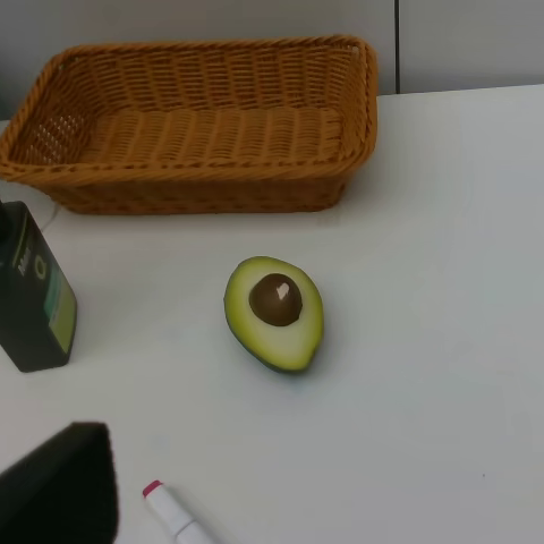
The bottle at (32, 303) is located 366 mm from the end effector's fingertips.
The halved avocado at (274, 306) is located 326 mm from the end effector's fingertips.
